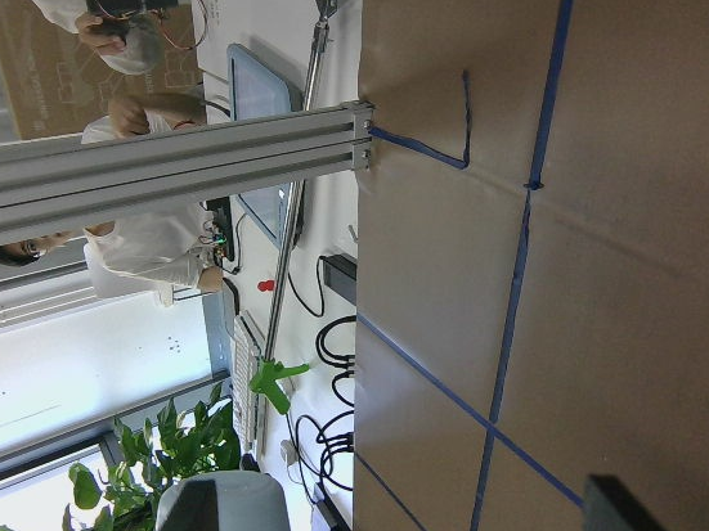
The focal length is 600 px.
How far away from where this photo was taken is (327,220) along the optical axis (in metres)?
0.913

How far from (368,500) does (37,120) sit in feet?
8.053

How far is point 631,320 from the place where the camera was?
421 millimetres

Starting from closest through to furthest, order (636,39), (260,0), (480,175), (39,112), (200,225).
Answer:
(636,39) < (480,175) < (260,0) < (200,225) < (39,112)

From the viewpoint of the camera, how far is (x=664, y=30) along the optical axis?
0.352m

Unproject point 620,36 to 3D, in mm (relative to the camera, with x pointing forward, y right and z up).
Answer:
(376, 166, 143)

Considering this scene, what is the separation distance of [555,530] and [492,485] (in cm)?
8.0

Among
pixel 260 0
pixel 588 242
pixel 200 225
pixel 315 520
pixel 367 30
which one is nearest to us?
pixel 588 242

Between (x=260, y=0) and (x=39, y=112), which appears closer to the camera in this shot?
(x=260, y=0)

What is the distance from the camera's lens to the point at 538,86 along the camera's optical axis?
0.436m

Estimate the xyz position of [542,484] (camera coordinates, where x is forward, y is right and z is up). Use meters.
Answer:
(0.546, 0.172, -0.201)

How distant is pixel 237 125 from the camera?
0.533 meters

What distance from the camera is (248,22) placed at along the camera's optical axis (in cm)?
95.6

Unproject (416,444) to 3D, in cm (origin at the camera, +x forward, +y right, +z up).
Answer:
(71.9, 7.4, -21.6)

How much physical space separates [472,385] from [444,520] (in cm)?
21.9

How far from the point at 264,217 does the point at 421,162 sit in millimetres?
529

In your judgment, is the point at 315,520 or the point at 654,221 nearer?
the point at 654,221

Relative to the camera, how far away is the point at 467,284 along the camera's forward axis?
0.561 meters

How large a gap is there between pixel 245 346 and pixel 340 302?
44.8cm

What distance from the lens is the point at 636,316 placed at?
16.45 inches

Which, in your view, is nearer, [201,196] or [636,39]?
[636,39]

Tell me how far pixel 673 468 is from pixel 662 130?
23.7cm

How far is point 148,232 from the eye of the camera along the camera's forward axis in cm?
161.5
